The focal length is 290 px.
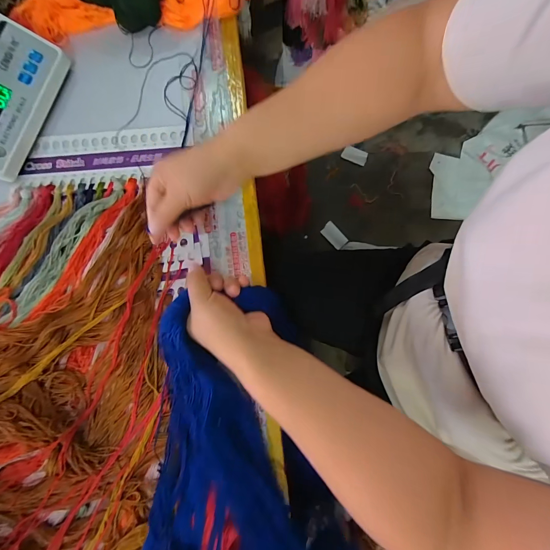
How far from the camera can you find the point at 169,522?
11.79 inches

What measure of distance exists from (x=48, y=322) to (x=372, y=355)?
44.5 centimetres

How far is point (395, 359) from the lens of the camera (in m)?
0.379

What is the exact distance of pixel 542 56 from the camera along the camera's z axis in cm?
19.8

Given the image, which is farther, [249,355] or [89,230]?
[89,230]

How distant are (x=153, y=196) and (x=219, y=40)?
272 millimetres

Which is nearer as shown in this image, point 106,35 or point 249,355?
point 249,355

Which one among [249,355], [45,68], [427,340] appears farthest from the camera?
[45,68]

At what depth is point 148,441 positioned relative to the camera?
1.072ft

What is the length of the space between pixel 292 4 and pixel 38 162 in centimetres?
101.6

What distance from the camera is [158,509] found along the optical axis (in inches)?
11.84

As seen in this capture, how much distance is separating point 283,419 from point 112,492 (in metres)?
0.216

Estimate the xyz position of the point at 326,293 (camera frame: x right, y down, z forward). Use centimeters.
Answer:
(9.5, 3.3, 53.5)

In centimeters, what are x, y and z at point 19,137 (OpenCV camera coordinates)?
(-32.8, -17.6, 37.7)

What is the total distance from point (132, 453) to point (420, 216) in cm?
101.4

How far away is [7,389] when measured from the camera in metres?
0.306

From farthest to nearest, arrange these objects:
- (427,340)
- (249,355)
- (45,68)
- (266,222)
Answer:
(266,222)
(45,68)
(427,340)
(249,355)

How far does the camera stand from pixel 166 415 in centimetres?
33.3

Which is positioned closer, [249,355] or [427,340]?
[249,355]

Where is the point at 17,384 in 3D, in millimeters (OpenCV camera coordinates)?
(-272, 116, 309)

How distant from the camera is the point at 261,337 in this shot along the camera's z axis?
11.02 inches

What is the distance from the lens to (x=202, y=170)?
11.58 inches

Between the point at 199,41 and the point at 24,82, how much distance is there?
234 millimetres
